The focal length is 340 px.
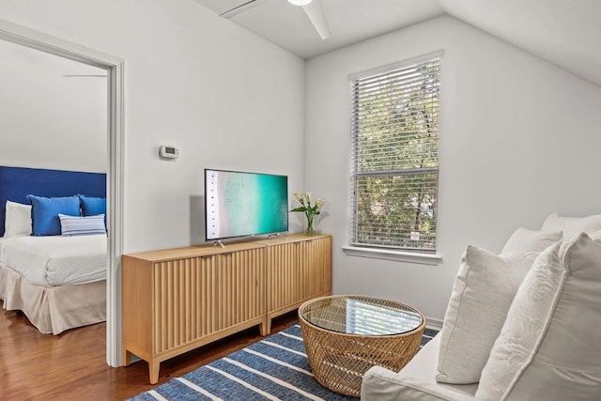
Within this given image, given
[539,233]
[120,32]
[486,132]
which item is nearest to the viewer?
[539,233]

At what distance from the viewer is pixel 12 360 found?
7.78 feet

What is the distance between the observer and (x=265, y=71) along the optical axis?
352 cm

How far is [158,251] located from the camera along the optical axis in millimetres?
2553

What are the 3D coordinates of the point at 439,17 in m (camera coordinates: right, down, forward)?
(1.26, -1.65, 3.04)

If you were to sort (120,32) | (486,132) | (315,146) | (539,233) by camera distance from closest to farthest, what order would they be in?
(539,233) < (120,32) < (486,132) < (315,146)

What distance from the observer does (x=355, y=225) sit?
12.1 feet

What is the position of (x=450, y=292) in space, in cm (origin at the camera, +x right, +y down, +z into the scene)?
(133, 81, 298)

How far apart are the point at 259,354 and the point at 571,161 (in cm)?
271

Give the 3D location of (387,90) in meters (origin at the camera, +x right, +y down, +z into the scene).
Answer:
(0.88, -1.11, 3.40)

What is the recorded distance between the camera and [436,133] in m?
3.12

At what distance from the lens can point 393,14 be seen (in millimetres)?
3012

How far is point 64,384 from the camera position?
2.09 m

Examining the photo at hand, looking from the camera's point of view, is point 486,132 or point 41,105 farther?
point 41,105

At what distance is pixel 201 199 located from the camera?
9.60ft

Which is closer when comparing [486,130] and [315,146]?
[486,130]

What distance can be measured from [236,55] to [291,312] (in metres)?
2.62

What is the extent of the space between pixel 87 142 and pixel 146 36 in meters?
3.15

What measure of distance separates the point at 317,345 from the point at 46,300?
243cm

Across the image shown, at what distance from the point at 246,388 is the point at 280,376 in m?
0.24

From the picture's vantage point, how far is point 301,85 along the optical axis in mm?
3975

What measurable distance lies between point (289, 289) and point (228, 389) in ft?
3.97

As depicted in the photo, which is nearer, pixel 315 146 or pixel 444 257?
pixel 444 257
